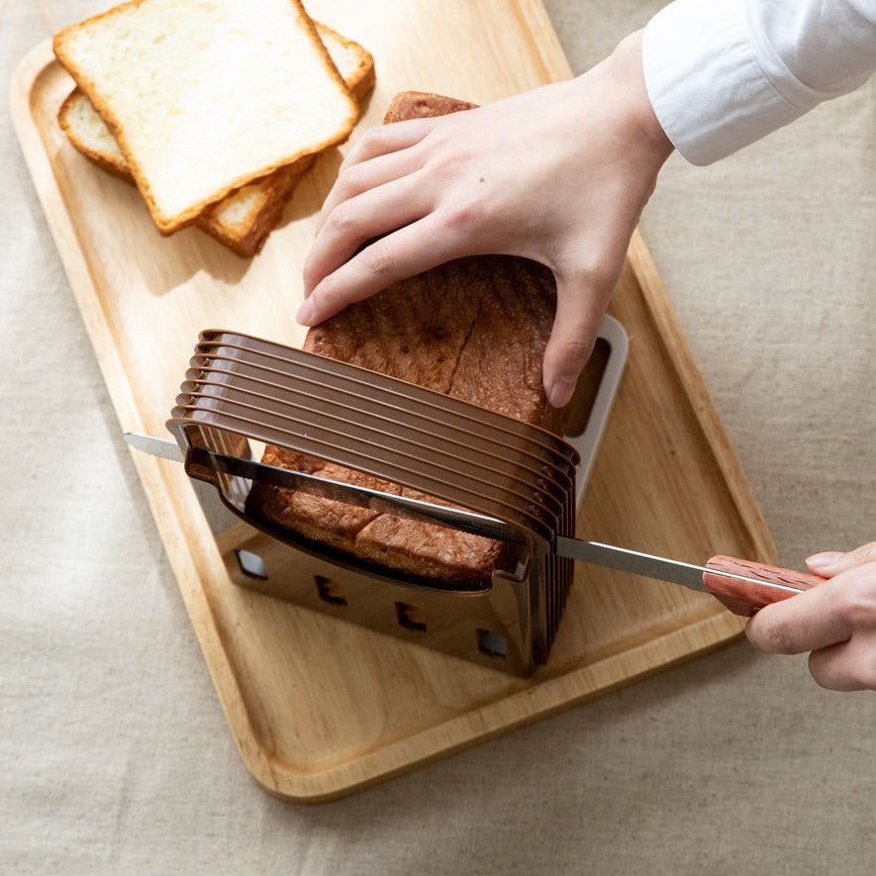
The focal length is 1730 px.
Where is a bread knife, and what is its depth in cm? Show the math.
Pixel: (714, 576)
Edge pixels: (125, 438), (823, 581)
Size in pixels = sqrt((823 - 125)^2 + (581 - 438)^2) = 712 px
Physical size: about 27.0 cm
Depth = focal length * physical size / size in pixels = 1730 * 27.0 / 712 = 65.6 cm
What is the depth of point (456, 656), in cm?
80.0
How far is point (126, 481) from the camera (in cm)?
86.3
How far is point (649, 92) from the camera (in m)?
0.696
